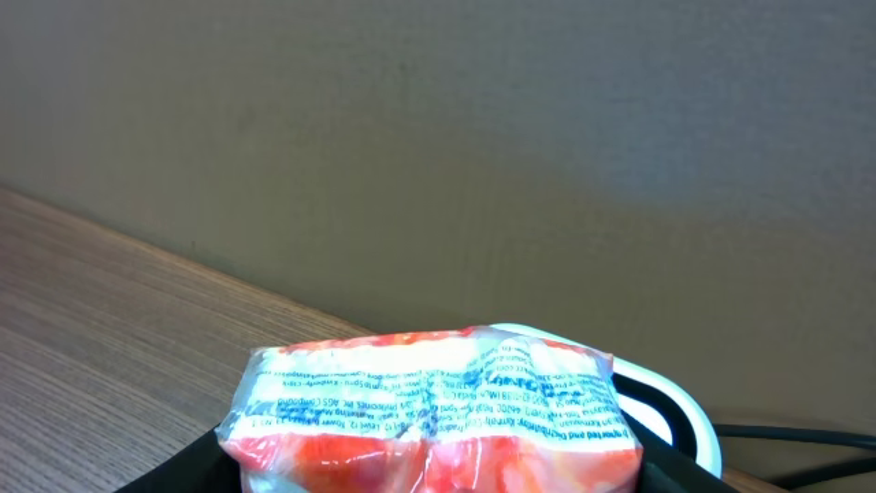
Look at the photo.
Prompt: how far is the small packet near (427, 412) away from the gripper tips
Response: roughly 3.3 centimeters

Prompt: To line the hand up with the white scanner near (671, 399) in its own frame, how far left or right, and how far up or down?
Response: right 8.4 centimeters, then down 4.3 centimeters

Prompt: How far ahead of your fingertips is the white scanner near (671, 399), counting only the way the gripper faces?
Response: roughly 4.8 centimeters

